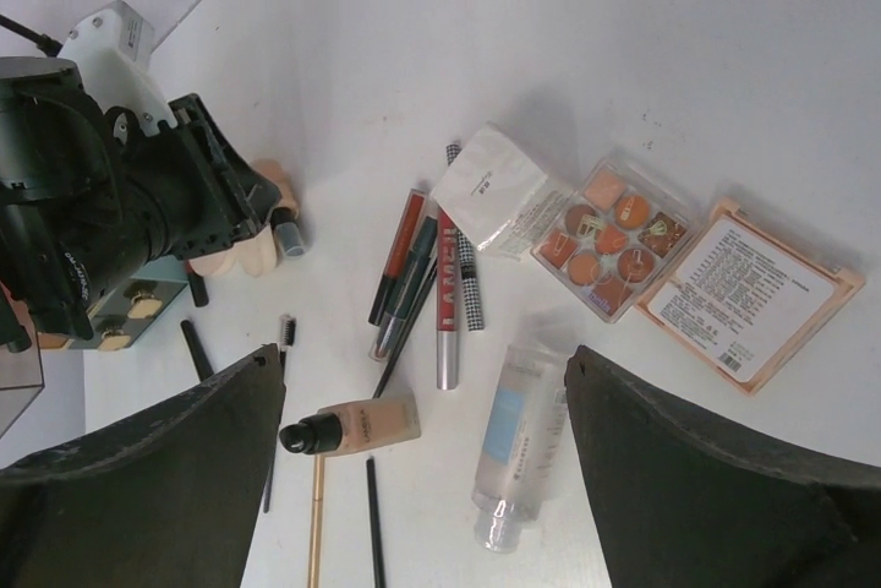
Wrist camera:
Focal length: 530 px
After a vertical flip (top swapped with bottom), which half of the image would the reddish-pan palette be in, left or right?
right

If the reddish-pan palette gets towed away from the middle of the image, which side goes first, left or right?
right

